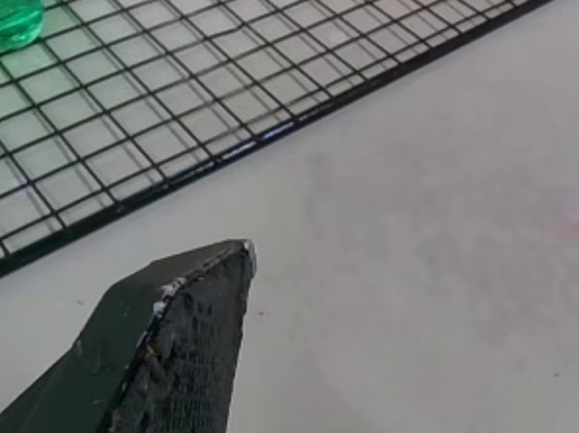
**Question:** the camera and point x=525, y=111 more than 0.1m apart?
**Answer:** Yes.

**Question:** the camera and point x=26, y=432 more than 0.1m apart?
**Answer:** No.

**Question:** the camera and point x=408, y=146 more than 0.12m apart?
**Answer:** Yes.

